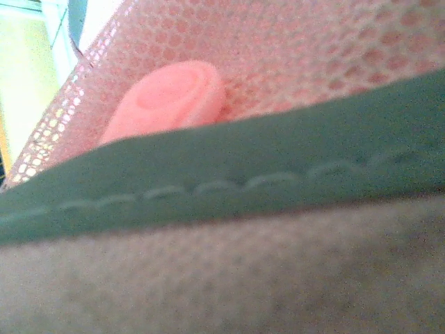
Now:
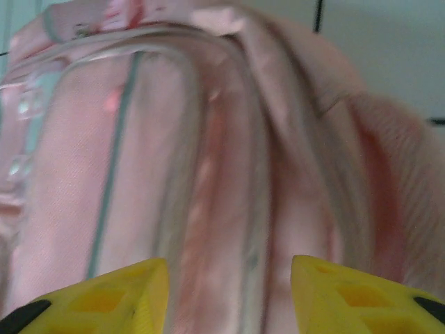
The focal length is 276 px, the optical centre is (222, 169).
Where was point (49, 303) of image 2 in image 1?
on the gripper
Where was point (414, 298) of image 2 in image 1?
on the gripper
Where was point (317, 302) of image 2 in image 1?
on the gripper
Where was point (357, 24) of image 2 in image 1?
out of view
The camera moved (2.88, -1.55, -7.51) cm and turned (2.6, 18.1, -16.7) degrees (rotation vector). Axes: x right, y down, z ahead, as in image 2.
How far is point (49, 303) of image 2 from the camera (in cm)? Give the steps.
In image 1: it moves with the camera, so can't triangulate
Depth by eye ~ 6.4 cm
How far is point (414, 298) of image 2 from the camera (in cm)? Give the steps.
In image 1: it moves with the camera, so can't triangulate
Depth by eye ~ 6.2 cm
